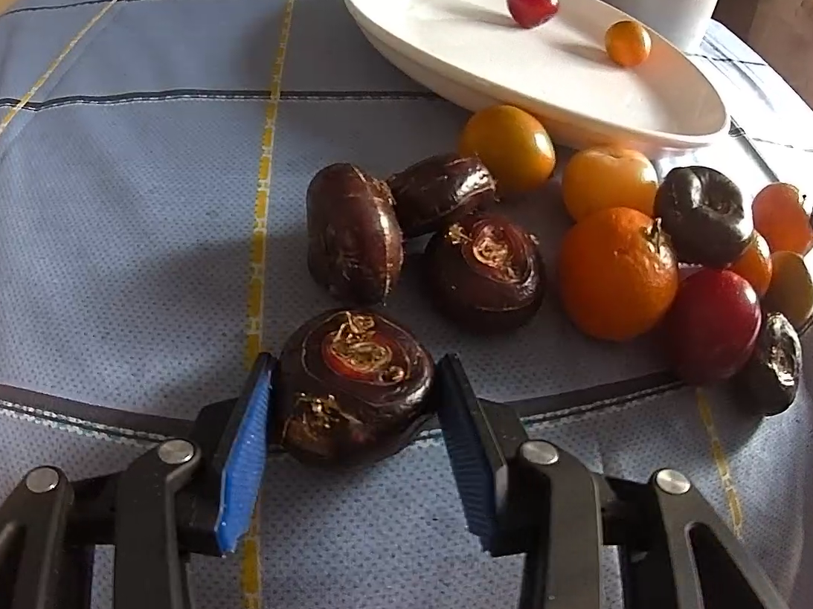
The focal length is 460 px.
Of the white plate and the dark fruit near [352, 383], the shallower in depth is the dark fruit.
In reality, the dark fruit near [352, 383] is 0.036 meters wide.
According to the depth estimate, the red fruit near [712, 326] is 0.114 meters from the camera.
